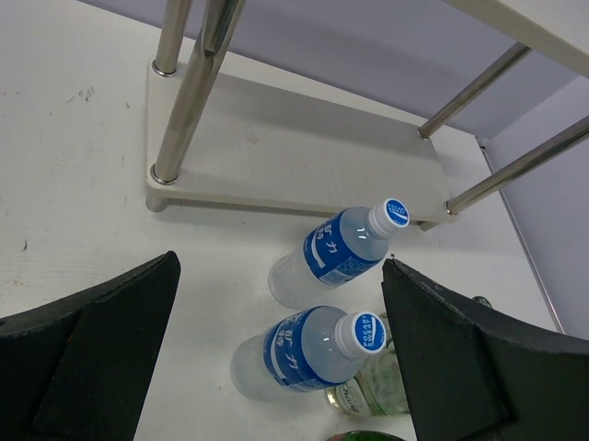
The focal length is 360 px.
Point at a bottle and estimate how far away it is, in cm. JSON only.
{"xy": [316, 349], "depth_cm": 26.3}
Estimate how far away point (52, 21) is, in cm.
48.2
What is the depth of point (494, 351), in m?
0.067
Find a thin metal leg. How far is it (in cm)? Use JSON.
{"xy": [222, 14], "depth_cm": 22.9}
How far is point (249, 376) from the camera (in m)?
0.362
